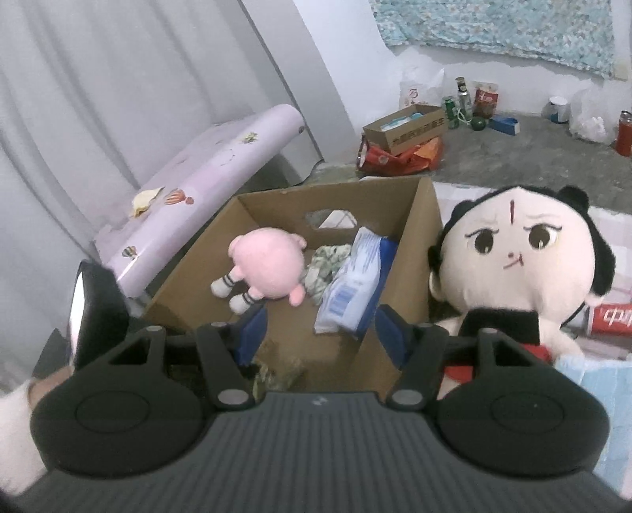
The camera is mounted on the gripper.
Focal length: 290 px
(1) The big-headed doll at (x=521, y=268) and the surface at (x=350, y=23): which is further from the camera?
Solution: the surface at (x=350, y=23)
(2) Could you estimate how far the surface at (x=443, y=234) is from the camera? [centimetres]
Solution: 26.9cm
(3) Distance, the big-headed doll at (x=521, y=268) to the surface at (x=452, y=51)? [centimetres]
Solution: 154.7cm
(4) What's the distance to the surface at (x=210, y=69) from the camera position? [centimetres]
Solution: 109.9cm
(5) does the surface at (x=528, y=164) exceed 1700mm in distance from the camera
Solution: nope
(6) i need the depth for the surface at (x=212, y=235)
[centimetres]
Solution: 40.0cm
